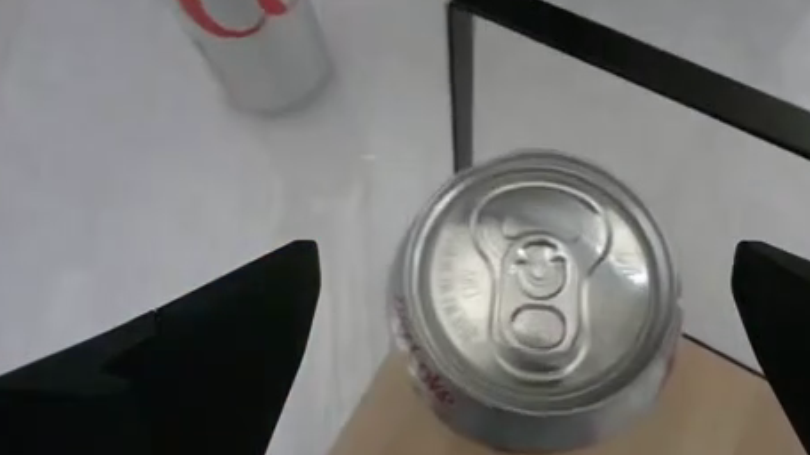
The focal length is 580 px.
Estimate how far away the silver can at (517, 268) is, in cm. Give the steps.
Actual span ≈ 5.8 cm
Edges: (469, 172), (601, 437)
Apparent span = √((601 − 469)² + (437 − 172)²) = 296 px
Depth = focal length × actual span / apparent span = 580 × 5.8 / 296 = 11.4 cm
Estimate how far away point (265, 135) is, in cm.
32.2
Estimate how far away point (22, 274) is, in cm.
28.5
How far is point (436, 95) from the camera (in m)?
0.333
